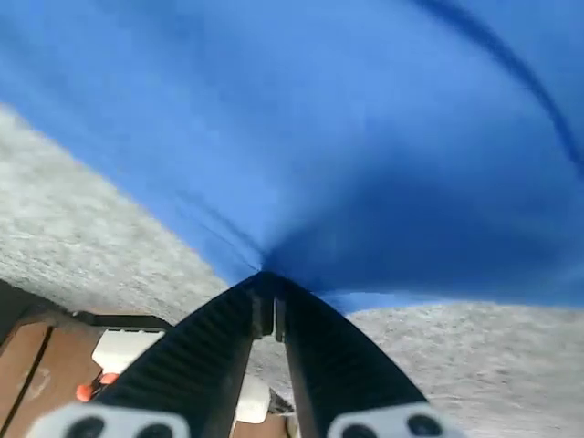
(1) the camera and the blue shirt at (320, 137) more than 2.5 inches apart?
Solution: yes
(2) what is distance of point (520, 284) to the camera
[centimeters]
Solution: 10.9
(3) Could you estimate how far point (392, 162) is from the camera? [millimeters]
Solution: 90
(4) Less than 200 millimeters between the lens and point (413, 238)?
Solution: yes
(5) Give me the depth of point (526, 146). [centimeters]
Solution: 7.9
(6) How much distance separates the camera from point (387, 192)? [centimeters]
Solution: 9.7
